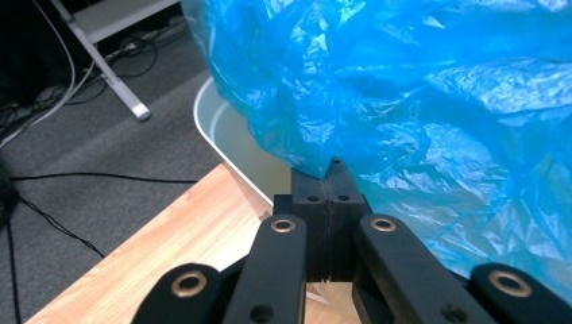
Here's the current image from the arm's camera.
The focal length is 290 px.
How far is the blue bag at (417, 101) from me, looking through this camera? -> About 13.6 cm
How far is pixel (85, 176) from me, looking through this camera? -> About 129.9 cm
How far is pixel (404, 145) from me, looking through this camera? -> About 13.1 cm
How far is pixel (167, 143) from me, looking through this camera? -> About 136.1 cm
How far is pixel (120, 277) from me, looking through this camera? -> About 41.3 cm
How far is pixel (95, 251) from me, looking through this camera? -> About 109.8 cm
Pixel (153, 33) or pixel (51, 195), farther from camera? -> Pixel (153, 33)
